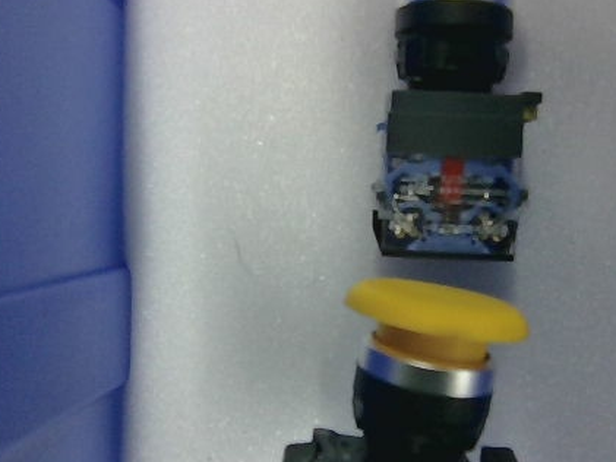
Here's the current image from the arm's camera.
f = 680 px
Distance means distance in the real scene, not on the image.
Question: How far is the spot at pixel <231, 446> located from the spot at pixel <531, 237>? Round it. Tell me briefly.
Answer: Roughly 4 in in a straight line.

Question: Compare the depth of the spot at pixel <231, 446> and the spot at pixel <411, 101>; which is closer to the camera? Answer in a sentence.
Answer: It's the spot at pixel <411, 101>.

Question: Quick one: the spot at pixel <22, 275> or the spot at pixel <145, 250>, which is farther out from the camera? Tell me briefly.
Answer: the spot at pixel <145, 250>

Question: Give me the range from the camera to the spot at pixel <346, 24>. Round it. Tell me briefly.
Answer: 7 in or so.

Question: For this image, determine the depth of the spot at pixel <531, 237>. Round it. Tell me briefly.
Answer: Roughly 7 in from the viewpoint.

